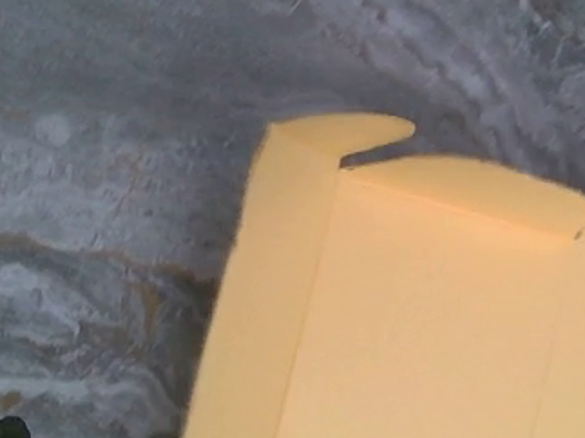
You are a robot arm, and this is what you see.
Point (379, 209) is 2.1 centimeters above the countertop.
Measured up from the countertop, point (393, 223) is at 2.0 centimeters.
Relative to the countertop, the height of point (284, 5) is 0.0 centimeters.
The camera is 24.2 centimeters above the countertop.
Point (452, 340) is 1.5 centimeters above the countertop.
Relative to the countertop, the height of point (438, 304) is 1.7 centimeters.
